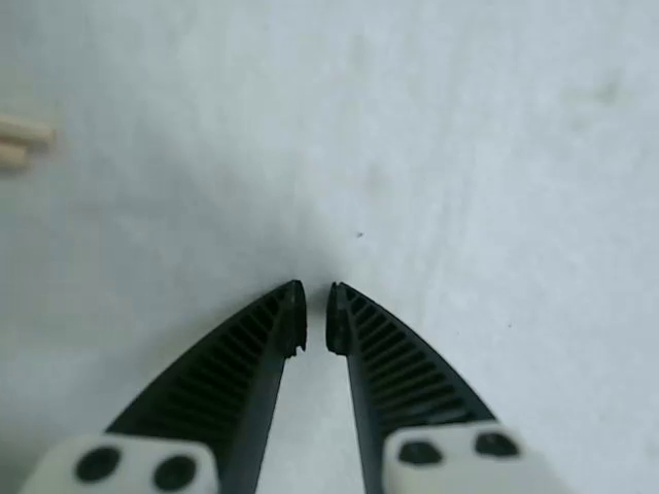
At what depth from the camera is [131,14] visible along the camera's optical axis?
0.118 metres

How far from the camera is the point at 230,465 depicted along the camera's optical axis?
0.079m

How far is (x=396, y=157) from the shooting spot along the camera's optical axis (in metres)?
0.140

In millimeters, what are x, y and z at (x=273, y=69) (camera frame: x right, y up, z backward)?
(-18, 49, -128)

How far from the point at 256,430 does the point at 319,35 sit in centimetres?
10.2

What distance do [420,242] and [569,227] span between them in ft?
0.184

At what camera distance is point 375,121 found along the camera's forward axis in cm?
13.7

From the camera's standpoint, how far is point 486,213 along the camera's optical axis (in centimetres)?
15.3

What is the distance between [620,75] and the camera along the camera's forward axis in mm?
153

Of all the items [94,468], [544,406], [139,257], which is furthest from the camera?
[544,406]

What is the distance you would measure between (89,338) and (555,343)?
15.9cm

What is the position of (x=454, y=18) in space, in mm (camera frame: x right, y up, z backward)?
(33, 67, -136)

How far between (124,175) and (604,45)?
0.152 meters

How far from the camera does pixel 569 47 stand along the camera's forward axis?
147 millimetres

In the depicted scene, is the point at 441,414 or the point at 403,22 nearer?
the point at 441,414

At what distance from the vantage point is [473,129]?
0.473ft

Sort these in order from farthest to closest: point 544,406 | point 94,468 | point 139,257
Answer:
point 544,406 → point 139,257 → point 94,468

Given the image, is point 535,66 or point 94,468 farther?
point 535,66

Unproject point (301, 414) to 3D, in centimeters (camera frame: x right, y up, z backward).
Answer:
(-1.3, -5.6, -15.5)

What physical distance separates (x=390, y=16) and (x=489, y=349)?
116 millimetres

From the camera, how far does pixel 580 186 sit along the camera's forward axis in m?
0.159

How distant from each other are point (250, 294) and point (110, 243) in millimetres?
41

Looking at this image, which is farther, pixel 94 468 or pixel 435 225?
pixel 435 225
